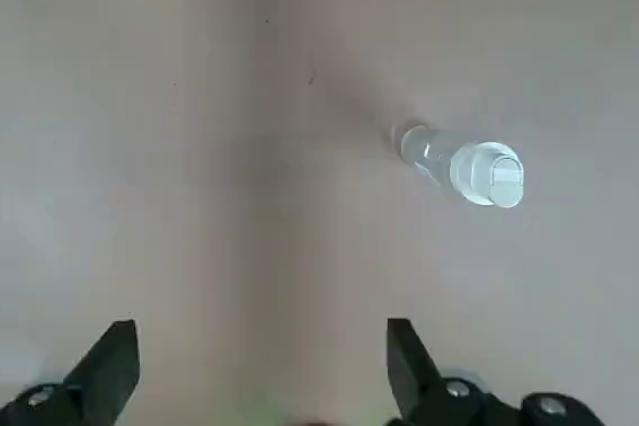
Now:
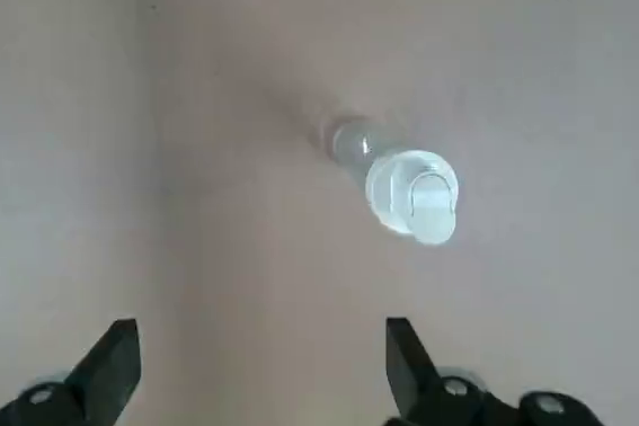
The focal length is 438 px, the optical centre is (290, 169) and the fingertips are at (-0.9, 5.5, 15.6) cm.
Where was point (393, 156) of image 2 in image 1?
[473, 146]
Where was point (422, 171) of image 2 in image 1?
[499, 156]
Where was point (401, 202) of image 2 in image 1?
[482, 179]
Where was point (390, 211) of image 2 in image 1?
[470, 187]
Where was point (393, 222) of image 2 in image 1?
[473, 196]
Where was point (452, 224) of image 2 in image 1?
[520, 195]
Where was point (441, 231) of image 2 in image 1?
[513, 198]
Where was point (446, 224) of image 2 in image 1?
[516, 194]
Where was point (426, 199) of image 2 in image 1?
[504, 175]
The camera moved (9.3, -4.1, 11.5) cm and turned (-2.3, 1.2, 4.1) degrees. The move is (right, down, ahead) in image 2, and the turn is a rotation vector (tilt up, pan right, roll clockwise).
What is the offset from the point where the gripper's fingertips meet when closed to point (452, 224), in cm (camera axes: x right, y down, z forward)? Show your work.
In image 1: (520, 195)
Lens distortion: small
With the camera's turn undone = (520, 195) rotated by (2.3, -1.2, -4.1) degrees = (509, 161)
Disparity in y = 161 - 224 = -63 px
Pixels from centre = 161 - 169 = -8 px
Depth = (focal length * move down - pixels from centre * move ahead) / disparity = (438 * (-4.1) - (-8) * 11.5) / (-63) = (-1795.8 - (-92)) / (-63) = -1703.8 / (-63) = 27.0 cm
Right of the camera = (x - centre x) * depth / focal length = (452 - 290) * 27.0 / 438 = 10.0 cm
Down from the camera = (y - centre y) * depth / focal length = (224 - 169) * 27.0 / 438 = 3.4 cm
From the fingertips = (right, down, depth) - fingertips = (10.0, 3.4, 27.0) - (-0.9, 5.5, 15.6) = (10.9, -2.1, 11.4) cm
Between the fingers? no
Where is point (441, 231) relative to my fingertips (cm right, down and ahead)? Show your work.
In image 1: (513, 198)
Lens distortion: small
With the camera's turn undone = (513, 198) rotated by (2.3, -1.2, -4.1) degrees = (502, 165)
Disparity in y = 165 - 231 = -66 px
Pixels from centre = 165 - 169 = -4 px
Depth = (focal length * move down - pixels from centre * move ahead) / disparity = (438 * (-4.1) - (-4) * 11.5) / (-66) = (-1795.8 - (-46)) / (-66) = -1749.8 / (-66) = 26.5 cm
Right of the camera = (x - centre x) * depth / focal length = (441 - 290) * 26.5 / 438 = 9.1 cm
Down from the camera = (y - centre y) * depth / focal length = (231 - 169) * 26.5 / 438 = 3.8 cm
From the fingertips = (right, down, depth) - fingertips = (9.1, 3.8, 26.5) - (-0.9, 5.5, 15.6) = (10.0, -1.7, 10.9) cm
Between the fingers? no
